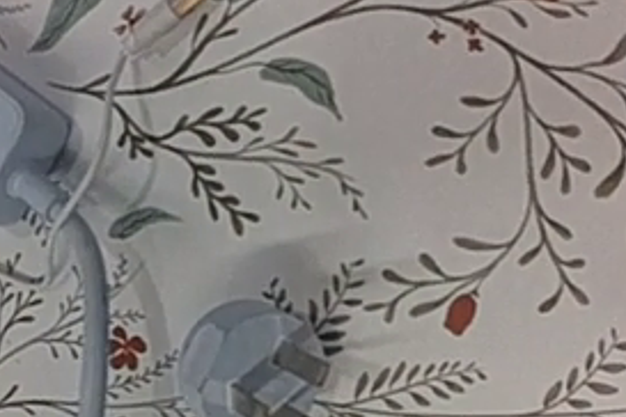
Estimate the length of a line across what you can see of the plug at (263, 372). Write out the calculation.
Physical size ≈ 3.8 cm
Endpoints: (181, 391), (324, 359)
Apparent size = sqrt((324 - 181)^2 + (391 - 359)^2) = 147 px
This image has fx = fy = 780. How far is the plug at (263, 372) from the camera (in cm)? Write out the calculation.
Depth = focal length * physical size / apparent size = 780 * 3.8 / 147 = 20.2 cm
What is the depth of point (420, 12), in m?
0.200
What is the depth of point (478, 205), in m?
0.199
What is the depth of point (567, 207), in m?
0.191
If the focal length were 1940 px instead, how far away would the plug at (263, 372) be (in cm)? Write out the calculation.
Depth = focal length * physical size / apparent size = 1940 * 3.8 / 147 = 50.1 cm
